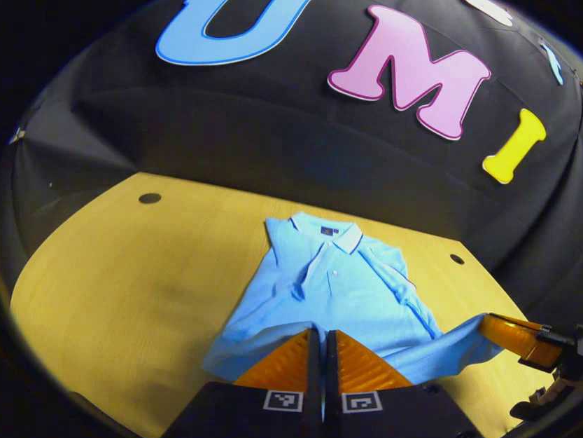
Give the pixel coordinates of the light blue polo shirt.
(334, 285)
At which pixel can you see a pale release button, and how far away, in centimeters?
The camera can't see the pale release button from here.
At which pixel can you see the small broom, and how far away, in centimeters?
The camera can't see the small broom from here.
